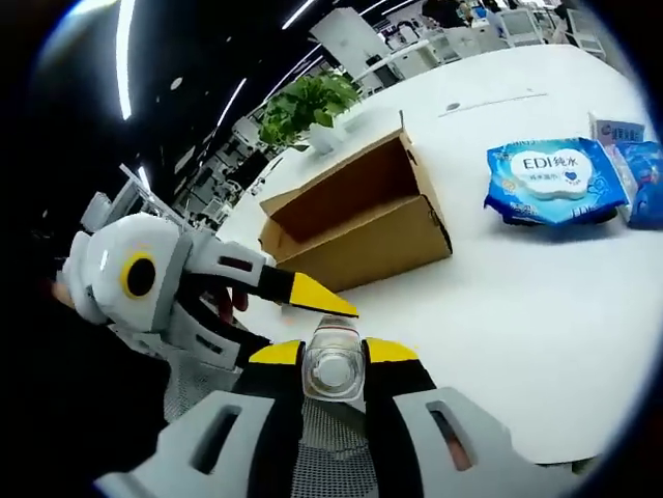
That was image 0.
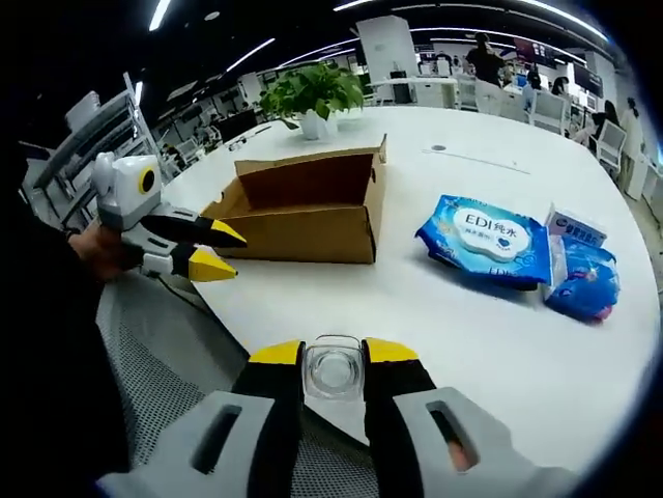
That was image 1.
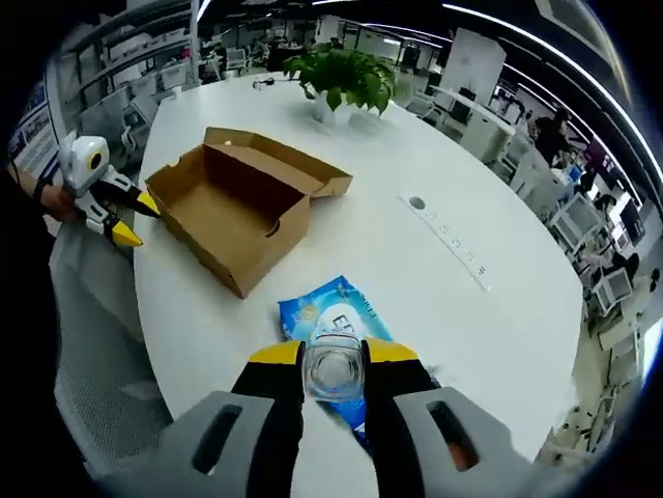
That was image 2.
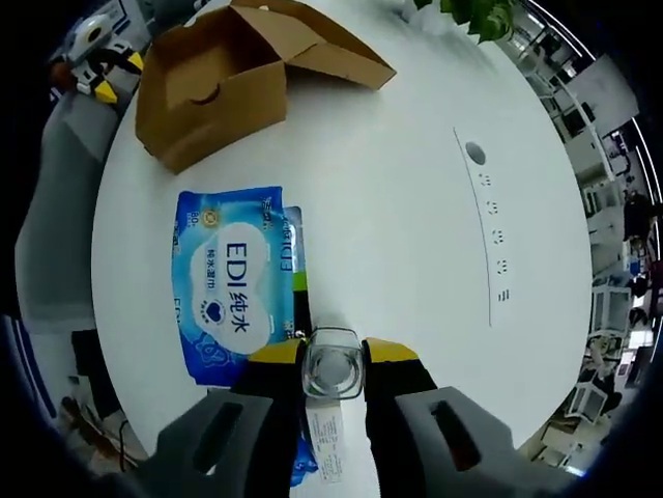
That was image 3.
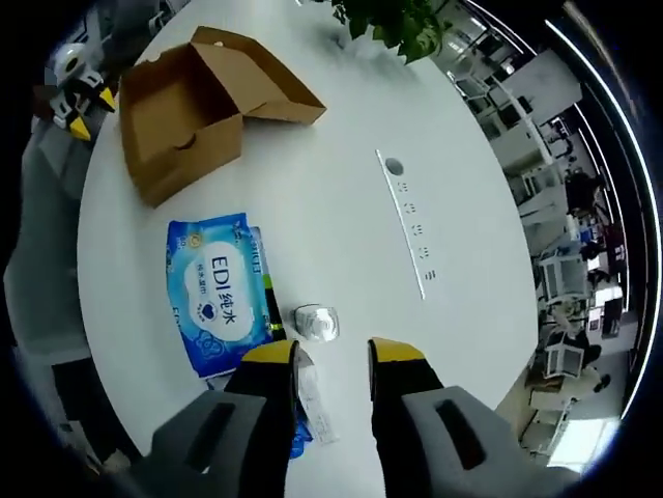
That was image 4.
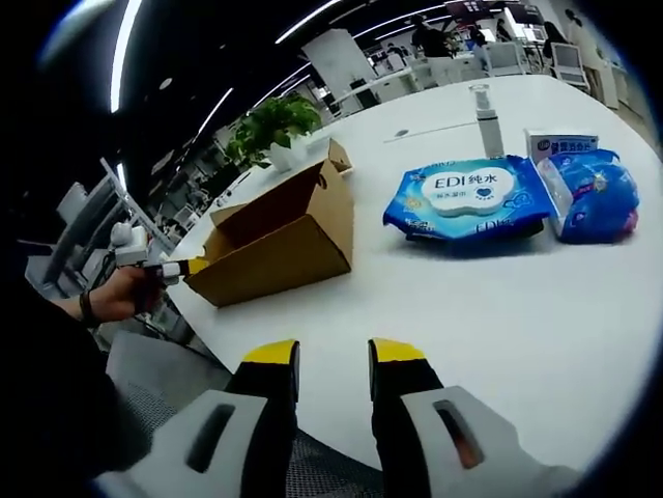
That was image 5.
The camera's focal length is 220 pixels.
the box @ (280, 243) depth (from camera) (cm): 24
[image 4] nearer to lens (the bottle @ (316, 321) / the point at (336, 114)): bottle @ (316, 321)
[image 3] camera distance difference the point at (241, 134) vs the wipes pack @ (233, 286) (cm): 5
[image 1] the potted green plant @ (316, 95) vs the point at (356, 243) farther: potted green plant @ (316, 95)
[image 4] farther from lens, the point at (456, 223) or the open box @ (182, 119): point at (456, 223)
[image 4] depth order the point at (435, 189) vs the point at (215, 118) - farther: point at (435, 189)
